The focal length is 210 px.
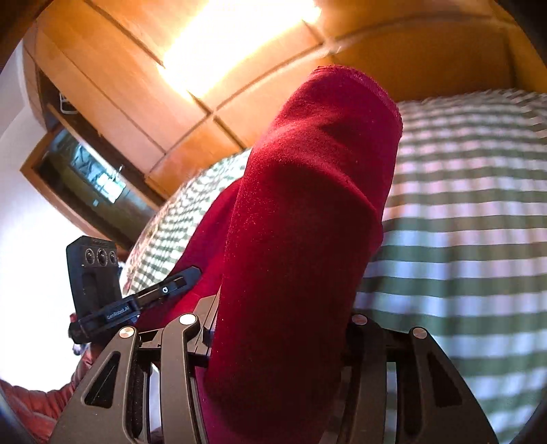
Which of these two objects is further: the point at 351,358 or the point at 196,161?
the point at 196,161

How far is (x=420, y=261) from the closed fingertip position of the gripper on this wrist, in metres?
0.116

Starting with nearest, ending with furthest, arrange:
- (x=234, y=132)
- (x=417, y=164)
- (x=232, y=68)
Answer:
(x=417, y=164)
(x=232, y=68)
(x=234, y=132)

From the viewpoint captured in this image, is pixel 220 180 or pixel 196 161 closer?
pixel 220 180

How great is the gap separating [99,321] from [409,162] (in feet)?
1.047

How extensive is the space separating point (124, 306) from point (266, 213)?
0.121m

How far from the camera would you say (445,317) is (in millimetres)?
100

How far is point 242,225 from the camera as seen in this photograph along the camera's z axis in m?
0.078

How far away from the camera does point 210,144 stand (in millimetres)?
639

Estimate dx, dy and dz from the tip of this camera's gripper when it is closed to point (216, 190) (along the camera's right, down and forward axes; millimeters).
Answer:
(-122, -123, 313)

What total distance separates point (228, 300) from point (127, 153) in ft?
3.975

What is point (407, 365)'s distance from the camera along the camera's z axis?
0.058m

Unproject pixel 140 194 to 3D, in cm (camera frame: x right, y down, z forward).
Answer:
(-116.9, -31.5, 160.1)

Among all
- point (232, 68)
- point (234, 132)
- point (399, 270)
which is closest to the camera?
point (399, 270)

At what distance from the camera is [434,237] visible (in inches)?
5.49

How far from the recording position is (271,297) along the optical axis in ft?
0.222

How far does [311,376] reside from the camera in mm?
63

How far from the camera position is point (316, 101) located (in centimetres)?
9.2

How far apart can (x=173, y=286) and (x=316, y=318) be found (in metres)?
0.116

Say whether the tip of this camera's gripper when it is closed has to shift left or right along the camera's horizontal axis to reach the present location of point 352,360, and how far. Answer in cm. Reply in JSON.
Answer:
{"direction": "right", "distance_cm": 3.0}

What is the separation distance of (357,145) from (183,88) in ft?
1.972

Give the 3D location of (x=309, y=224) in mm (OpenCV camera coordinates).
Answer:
(13, -2, 72)

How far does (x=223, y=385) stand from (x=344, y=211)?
0.265 feet

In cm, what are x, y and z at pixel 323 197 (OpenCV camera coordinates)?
(1.8, -1.2, 7.4)

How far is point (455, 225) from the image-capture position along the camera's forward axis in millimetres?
130

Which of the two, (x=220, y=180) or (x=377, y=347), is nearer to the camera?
(x=377, y=347)

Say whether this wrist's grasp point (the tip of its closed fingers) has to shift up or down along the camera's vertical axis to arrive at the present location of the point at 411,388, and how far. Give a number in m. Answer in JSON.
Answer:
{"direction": "down", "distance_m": 0.019}
